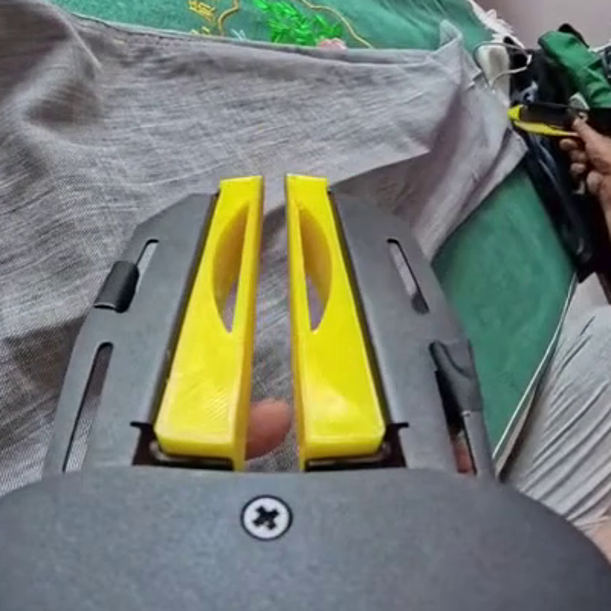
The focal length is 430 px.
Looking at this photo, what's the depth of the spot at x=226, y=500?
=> ~58 millimetres
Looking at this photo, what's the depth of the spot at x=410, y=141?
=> ~477 millimetres
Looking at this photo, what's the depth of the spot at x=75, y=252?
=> ~244 millimetres
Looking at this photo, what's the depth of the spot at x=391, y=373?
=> ~80 millimetres
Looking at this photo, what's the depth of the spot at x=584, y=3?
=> ~2159 millimetres
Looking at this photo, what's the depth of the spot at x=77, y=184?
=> ~251 millimetres
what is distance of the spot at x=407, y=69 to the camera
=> ~541 millimetres
